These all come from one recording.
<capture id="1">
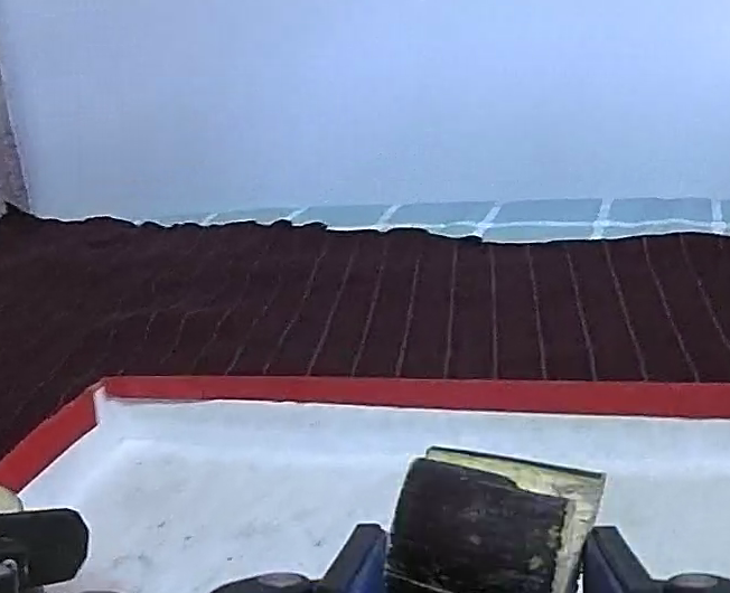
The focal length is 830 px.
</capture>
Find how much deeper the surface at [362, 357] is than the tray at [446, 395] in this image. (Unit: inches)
4.4
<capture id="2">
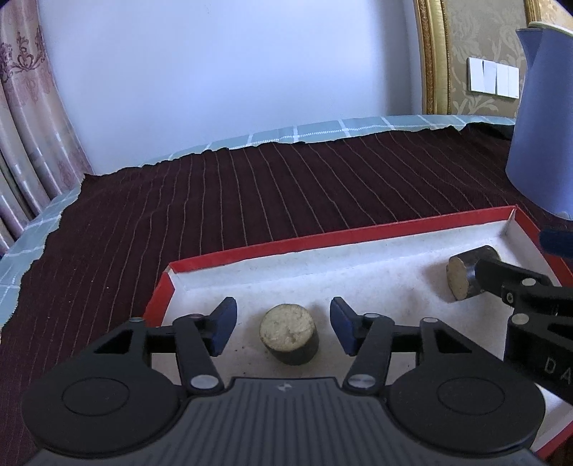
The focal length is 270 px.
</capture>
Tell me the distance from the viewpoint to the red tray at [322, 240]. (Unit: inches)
7.7
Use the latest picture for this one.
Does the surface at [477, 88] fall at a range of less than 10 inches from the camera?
No.
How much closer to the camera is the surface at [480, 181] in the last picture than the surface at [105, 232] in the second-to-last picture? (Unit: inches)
19.7
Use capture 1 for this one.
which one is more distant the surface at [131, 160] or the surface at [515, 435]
surface at [131, 160]
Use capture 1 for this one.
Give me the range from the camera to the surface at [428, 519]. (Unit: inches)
5.3
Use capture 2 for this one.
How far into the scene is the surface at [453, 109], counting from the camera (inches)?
20.4
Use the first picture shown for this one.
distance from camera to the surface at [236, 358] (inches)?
18.5
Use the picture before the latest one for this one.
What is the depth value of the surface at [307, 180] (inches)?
41.4
